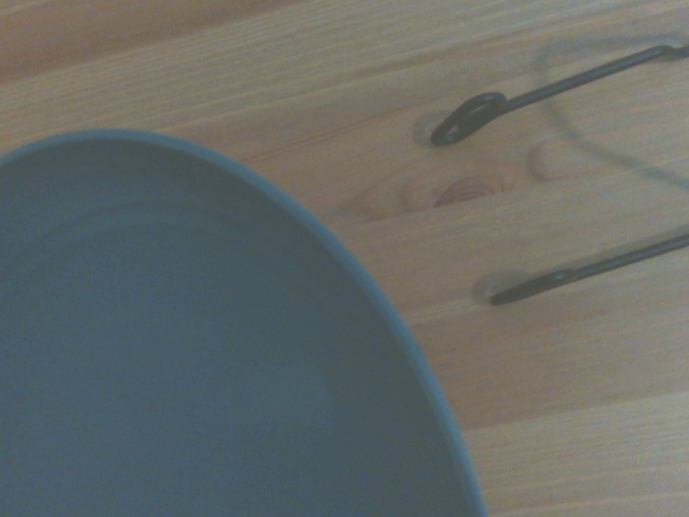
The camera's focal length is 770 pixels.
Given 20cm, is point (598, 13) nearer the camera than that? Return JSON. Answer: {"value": false}
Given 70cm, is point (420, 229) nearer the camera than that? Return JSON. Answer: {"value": true}
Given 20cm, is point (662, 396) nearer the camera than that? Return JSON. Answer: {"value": false}
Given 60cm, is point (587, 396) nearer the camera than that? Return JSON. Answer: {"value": true}
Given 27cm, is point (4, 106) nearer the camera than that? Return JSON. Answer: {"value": false}
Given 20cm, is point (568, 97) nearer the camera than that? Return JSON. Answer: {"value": false}
